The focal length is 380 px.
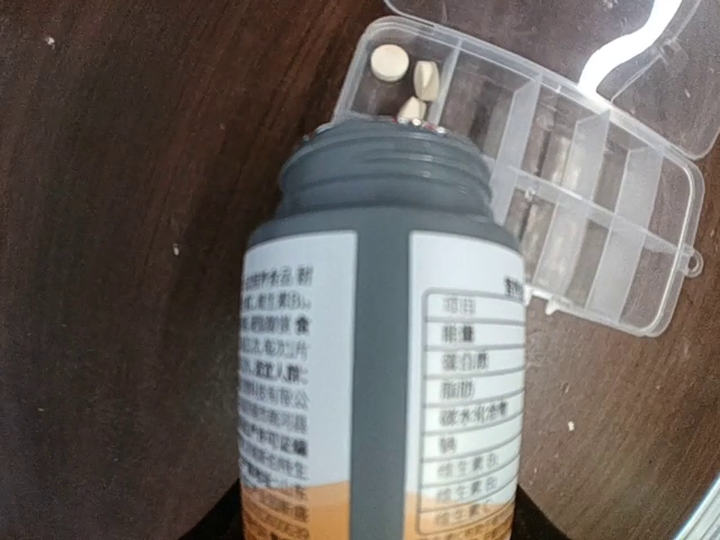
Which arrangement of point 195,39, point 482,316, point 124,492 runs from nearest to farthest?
point 482,316, point 195,39, point 124,492

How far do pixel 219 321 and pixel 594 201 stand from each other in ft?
0.444

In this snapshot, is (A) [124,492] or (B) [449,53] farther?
(A) [124,492]

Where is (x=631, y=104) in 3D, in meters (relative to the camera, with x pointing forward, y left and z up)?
(0.110, -0.099, 0.067)

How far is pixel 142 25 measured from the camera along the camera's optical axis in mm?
99

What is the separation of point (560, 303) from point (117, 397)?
0.171 metres

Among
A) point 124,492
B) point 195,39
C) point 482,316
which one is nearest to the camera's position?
point 482,316

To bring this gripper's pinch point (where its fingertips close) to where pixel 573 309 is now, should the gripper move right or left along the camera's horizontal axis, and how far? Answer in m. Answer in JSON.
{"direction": "right", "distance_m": 0.072}

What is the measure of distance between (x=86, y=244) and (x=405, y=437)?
0.131 meters

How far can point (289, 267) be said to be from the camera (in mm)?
54

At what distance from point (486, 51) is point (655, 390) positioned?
0.155 metres

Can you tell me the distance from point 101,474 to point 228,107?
166 millimetres

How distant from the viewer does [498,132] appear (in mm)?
111

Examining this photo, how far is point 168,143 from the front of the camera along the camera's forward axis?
108mm

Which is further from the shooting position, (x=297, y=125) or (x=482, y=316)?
(x=297, y=125)

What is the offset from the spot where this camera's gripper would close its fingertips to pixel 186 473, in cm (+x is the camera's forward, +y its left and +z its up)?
(3.6, 7.6, -2.5)

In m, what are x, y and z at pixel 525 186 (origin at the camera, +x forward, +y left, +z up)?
(0.114, -0.051, 0.031)

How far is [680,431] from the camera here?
137 mm

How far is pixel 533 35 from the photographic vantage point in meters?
0.105

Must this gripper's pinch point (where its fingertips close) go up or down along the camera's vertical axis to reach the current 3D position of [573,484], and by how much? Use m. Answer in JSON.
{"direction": "down", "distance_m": 0.039}

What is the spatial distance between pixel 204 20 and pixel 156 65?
2.2 centimetres

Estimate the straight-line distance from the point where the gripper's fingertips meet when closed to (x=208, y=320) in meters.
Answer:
0.073

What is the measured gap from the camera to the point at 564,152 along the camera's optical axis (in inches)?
4.43

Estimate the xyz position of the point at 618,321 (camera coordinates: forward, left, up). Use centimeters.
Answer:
(12.4, -9.5, -1.5)

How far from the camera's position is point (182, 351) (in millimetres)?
120

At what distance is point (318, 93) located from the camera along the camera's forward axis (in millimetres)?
107

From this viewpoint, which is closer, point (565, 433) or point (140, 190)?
point (140, 190)
